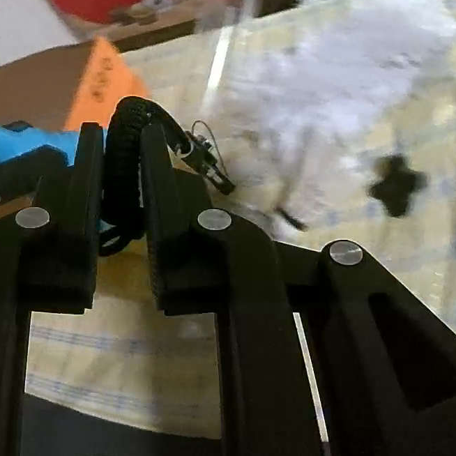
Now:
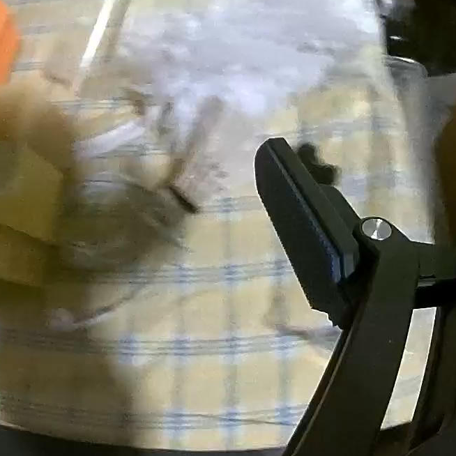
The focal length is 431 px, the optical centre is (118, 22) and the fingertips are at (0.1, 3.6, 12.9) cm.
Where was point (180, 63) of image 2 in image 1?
[277, 101]
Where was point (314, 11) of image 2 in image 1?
[392, 28]
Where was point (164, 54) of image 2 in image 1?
[263, 95]
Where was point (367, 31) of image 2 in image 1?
[448, 34]
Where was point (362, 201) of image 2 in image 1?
[452, 200]
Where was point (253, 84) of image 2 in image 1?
[345, 107]
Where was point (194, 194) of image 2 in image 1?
[300, 212]
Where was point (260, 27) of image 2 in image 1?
[343, 54]
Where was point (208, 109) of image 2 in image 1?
[307, 136]
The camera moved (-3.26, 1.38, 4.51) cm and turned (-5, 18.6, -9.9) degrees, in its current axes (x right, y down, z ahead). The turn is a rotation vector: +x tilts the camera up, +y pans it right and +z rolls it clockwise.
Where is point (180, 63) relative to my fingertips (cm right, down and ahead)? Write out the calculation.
In image 1: (277, 101)
Lens distortion: too large to triangulate
Estimated depth: about 26.7 cm
Right of the camera = (x - centre x) * depth / focal length = (180 - 118) * 26.7 / 431 = 3.8 cm
Down from the camera = (y - centre y) * depth / focal length = (63 - 22) * 26.7 / 431 = 2.5 cm
From the fingertips = (right, down, depth) - fingertips = (3.8, 2.5, 26.7) - (0.1, 3.6, 12.9) = (3.7, -1.1, 13.8) cm
Between the fingers? no
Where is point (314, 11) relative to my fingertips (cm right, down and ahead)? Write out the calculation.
In image 1: (392, 28)
Lens distortion: too large to triangulate
Estimated depth: about 28.1 cm
Right of the camera: about 13.8 cm
Down from the camera: about -0.8 cm
From the fingertips = (right, down, depth) - fingertips = (13.8, -0.8, 28.1) - (0.1, 3.6, 12.9) = (13.7, -4.4, 15.2) cm
Between the fingers? no
